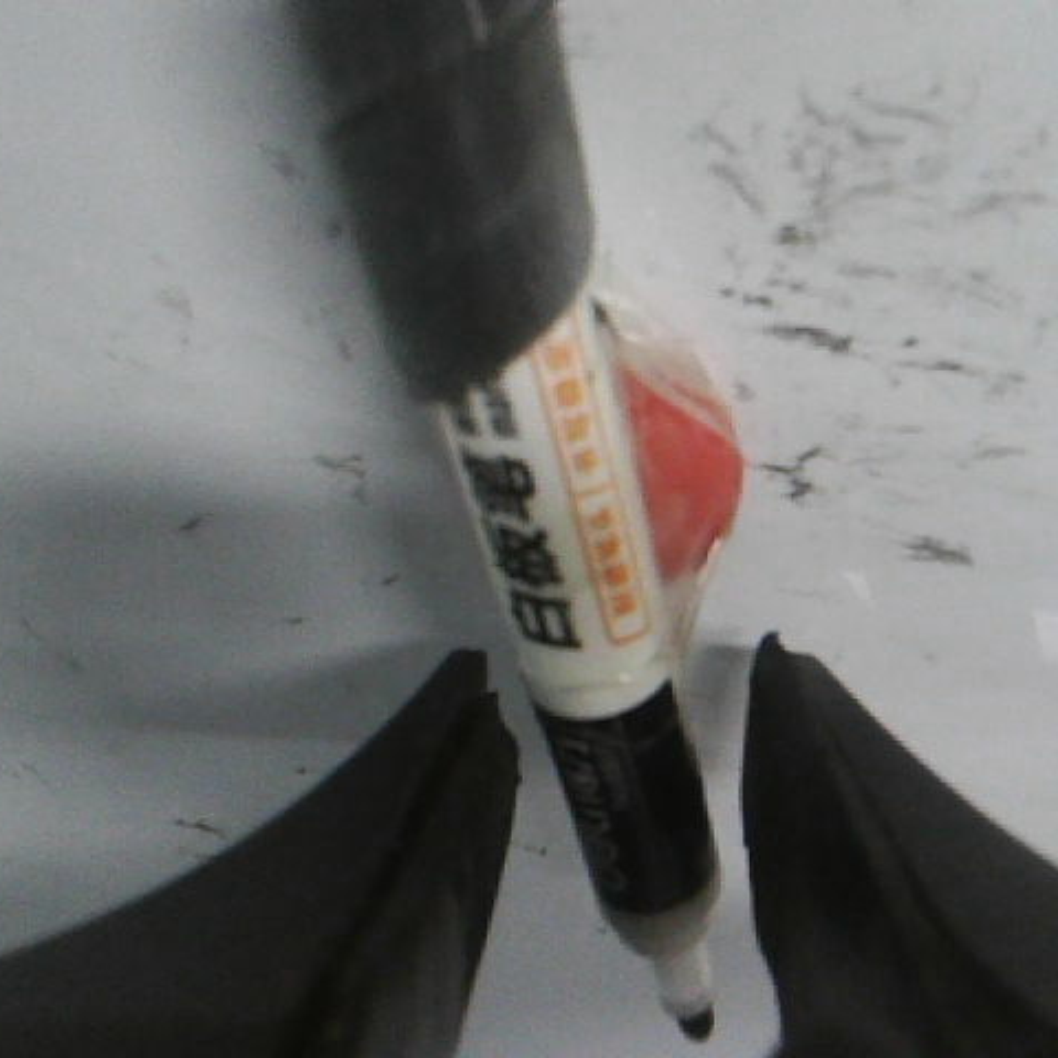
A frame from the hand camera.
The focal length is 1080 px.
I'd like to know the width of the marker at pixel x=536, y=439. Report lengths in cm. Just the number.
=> 1.3
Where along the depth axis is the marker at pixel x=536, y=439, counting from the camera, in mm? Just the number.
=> 87
